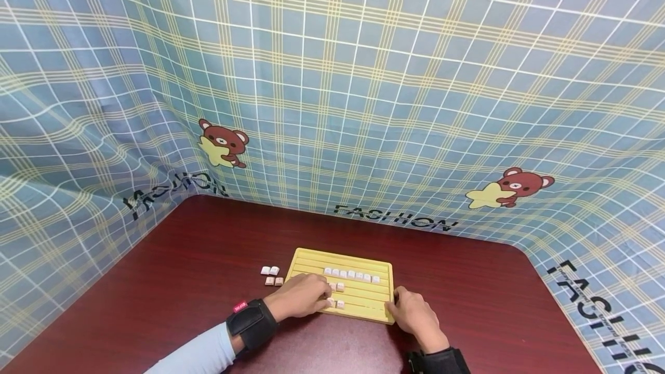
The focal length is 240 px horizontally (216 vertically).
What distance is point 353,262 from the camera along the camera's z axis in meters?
0.582

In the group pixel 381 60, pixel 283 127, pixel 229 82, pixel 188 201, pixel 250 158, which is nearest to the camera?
pixel 381 60

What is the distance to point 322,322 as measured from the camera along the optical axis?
1.570ft

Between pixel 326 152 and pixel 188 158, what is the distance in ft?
1.216

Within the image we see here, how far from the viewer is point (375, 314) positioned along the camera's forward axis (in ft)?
1.632

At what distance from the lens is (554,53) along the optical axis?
33.3cm

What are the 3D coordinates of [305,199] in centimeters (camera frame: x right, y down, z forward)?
(-6.8, 3.7, 64.8)

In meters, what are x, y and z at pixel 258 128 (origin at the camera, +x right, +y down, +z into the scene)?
(-0.139, -0.123, 0.466)

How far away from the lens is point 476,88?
383 millimetres

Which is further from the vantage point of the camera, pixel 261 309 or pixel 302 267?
pixel 302 267

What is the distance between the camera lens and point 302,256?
0.586 meters

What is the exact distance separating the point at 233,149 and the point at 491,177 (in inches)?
21.77

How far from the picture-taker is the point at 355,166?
512 millimetres

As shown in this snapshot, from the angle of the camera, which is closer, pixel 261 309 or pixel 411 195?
pixel 261 309

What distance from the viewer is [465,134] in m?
0.433

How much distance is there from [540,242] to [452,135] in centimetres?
49.7

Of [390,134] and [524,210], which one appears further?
[524,210]

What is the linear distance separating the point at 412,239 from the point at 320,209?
0.291m

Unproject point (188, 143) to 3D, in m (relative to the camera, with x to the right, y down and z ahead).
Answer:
(-0.344, -0.115, 0.588)

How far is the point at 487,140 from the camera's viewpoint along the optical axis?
17.11 inches

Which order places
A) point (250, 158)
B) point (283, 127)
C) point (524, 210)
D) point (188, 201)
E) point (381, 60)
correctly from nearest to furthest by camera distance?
point (381, 60)
point (283, 127)
point (250, 158)
point (524, 210)
point (188, 201)

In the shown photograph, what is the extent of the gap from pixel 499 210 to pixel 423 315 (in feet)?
1.176

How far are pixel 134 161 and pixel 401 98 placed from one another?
1.754 feet
